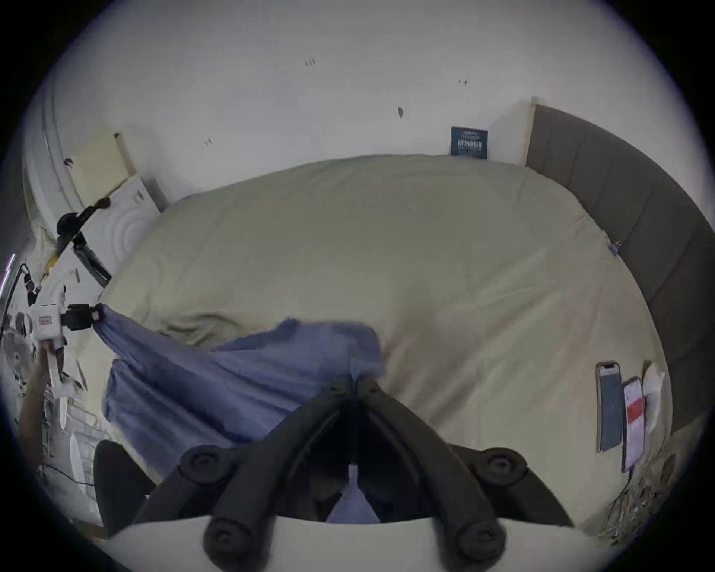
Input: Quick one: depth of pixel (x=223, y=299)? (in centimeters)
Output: ~34.8cm
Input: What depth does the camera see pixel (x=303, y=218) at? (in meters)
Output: ~0.483m
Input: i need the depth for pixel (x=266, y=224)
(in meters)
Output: ~0.498m
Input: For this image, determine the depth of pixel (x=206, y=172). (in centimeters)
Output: ~89.9cm
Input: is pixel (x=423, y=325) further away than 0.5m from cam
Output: no
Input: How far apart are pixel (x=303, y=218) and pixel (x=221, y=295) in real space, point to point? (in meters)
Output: ~0.258m
